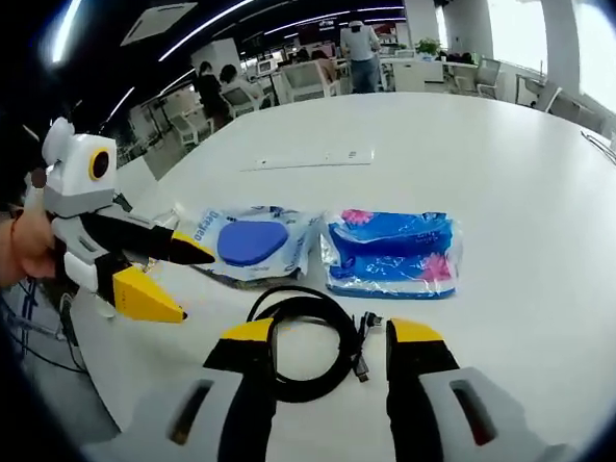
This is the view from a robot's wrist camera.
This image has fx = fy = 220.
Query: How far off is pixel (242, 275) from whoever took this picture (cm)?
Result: 24.6 cm
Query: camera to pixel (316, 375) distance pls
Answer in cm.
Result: 16.1 cm
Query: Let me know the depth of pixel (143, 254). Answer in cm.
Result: 16.8 cm
